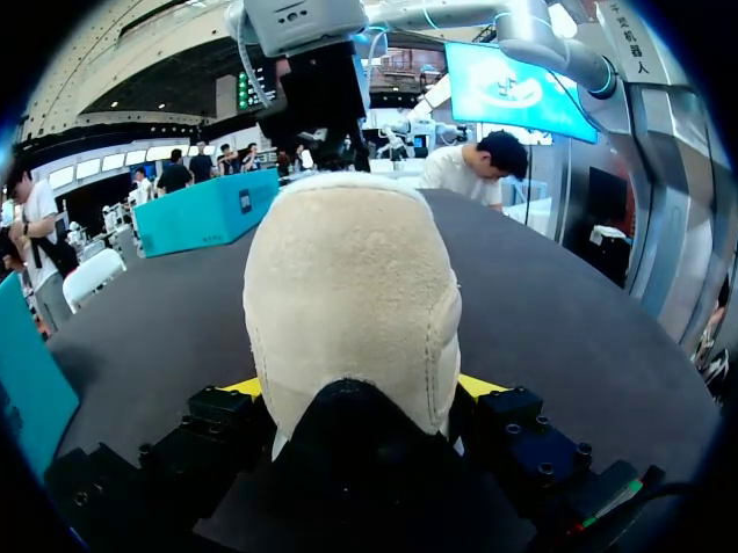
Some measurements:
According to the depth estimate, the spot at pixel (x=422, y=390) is 0.070 m from the camera.
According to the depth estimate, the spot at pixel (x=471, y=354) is 0.161 m from the camera.
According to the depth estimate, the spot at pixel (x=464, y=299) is 0.225 m from the camera.
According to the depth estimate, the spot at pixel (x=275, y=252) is 0.072 m from the camera.
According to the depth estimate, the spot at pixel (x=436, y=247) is 0.077 m from the camera.
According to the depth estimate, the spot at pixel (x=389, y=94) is 5.166 m from the camera.
